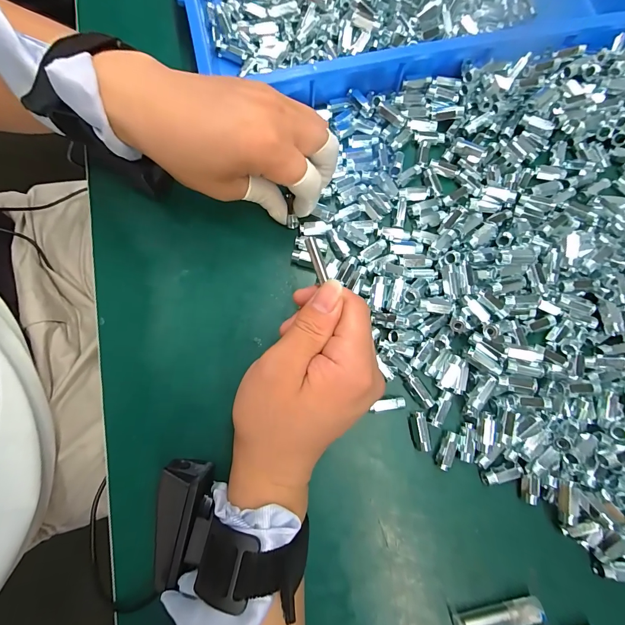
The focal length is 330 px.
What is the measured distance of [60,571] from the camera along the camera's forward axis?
2.619 ft

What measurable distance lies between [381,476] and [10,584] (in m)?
1.044

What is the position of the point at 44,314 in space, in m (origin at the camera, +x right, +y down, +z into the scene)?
(-0.278, 0.002, 0.345)

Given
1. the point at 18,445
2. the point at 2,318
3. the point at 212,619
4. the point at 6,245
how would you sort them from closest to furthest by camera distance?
the point at 212,619, the point at 18,445, the point at 2,318, the point at 6,245

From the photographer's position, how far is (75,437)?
327mm

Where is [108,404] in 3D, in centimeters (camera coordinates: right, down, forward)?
(-15.6, 7.0, 25.4)

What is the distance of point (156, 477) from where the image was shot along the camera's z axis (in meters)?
0.232

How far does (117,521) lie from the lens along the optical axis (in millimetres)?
233

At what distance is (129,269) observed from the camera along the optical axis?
0.274 m

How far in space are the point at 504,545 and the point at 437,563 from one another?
51mm

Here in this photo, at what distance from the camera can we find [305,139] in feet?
0.731

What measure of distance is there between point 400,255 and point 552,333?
13.6 cm

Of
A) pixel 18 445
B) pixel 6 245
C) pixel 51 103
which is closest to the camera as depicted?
pixel 51 103

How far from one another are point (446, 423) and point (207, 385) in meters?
0.186

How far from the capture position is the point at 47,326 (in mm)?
344

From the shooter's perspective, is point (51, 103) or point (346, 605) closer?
point (51, 103)

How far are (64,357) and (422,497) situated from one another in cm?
38.1

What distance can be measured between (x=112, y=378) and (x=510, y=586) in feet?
1.067

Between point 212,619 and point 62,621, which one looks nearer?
point 212,619

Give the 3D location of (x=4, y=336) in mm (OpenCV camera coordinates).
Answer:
(-270, 21, 291)

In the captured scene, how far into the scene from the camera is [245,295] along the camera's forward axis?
10.64 inches

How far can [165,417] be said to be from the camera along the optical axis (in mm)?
249

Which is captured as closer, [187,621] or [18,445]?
[187,621]
